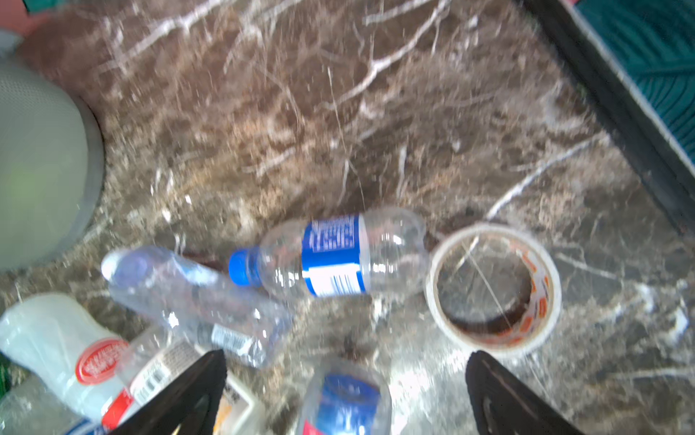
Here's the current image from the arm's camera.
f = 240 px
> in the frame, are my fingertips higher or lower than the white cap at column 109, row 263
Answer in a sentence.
In the frame, the fingertips appear lower than the white cap at column 109, row 263.
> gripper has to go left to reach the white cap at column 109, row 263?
Yes
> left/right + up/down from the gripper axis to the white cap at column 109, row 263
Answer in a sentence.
The sideways and vertical offset from the gripper's axis to the white cap at column 109, row 263 is 0.218 m left and 0.044 m down.
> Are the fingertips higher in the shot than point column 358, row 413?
Yes.
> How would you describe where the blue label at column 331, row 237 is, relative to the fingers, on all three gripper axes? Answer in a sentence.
From the current fingertip position, the blue label at column 331, row 237 is reached by moving 0.007 m left, 0.003 m up and 0.089 m forward.
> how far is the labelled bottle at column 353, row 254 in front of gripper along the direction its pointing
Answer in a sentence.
The axial distance from the jaws to the labelled bottle at column 353, row 254 is 0.078 m.
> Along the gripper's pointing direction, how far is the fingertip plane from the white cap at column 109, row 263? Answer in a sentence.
Along the gripper's pointing direction, the white cap at column 109, row 263 lies ahead of the fingertips by 0.130 m.
